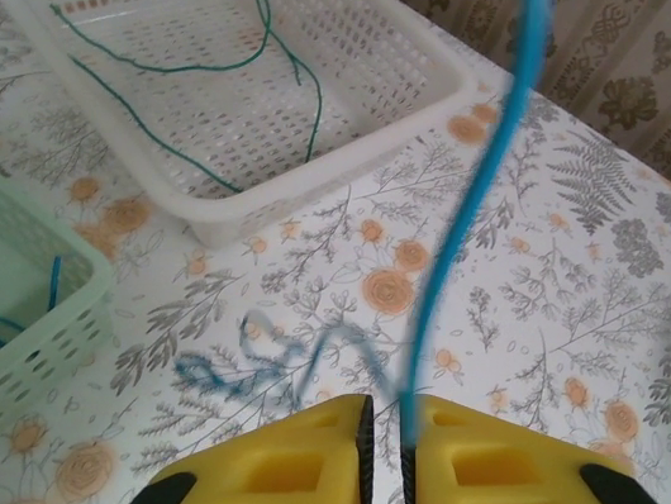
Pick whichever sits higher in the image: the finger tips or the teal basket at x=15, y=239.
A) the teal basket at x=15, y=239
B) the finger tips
A) the teal basket at x=15, y=239
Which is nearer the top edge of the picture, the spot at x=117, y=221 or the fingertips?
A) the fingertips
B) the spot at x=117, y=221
B) the spot at x=117, y=221
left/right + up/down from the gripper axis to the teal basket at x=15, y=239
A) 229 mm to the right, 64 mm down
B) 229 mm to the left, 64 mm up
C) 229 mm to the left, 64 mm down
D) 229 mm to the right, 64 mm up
C) 229 mm to the left, 64 mm down
